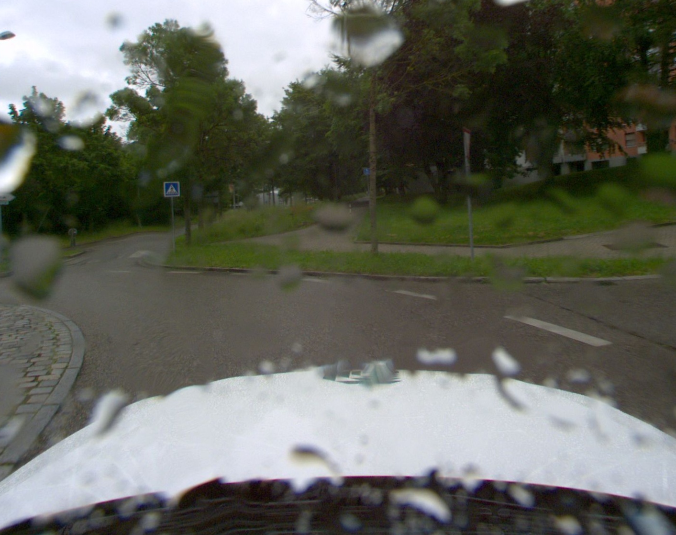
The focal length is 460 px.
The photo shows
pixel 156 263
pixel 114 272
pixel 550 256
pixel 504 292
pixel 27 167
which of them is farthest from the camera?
pixel 27 167

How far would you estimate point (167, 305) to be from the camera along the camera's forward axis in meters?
8.49

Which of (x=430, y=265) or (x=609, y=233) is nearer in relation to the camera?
(x=430, y=265)

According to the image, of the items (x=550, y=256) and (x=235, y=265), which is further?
(x=235, y=265)

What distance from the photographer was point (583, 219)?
1448 centimetres

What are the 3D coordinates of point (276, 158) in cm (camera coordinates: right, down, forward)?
(-631, -1113, 4691)

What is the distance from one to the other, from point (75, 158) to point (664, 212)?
40.4 m

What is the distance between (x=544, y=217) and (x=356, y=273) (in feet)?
26.0

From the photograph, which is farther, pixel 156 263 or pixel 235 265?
pixel 156 263

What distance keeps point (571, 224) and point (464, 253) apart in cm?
411

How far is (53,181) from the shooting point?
105 feet

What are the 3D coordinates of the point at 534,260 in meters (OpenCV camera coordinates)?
(4.24, -0.16, 9.94)

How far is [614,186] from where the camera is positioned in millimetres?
26042

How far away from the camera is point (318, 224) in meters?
27.5

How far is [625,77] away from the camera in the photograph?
22022 mm

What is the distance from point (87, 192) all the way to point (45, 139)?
21.3 feet

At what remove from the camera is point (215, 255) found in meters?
16.5

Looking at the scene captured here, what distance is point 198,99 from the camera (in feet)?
55.7

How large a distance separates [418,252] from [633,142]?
175 feet

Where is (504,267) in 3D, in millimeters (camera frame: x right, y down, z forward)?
(3409, -8, 9516)

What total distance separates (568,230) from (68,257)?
79.0 feet

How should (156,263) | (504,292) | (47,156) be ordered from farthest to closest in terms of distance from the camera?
(47,156) > (156,263) > (504,292)

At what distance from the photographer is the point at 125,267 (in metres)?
18.6
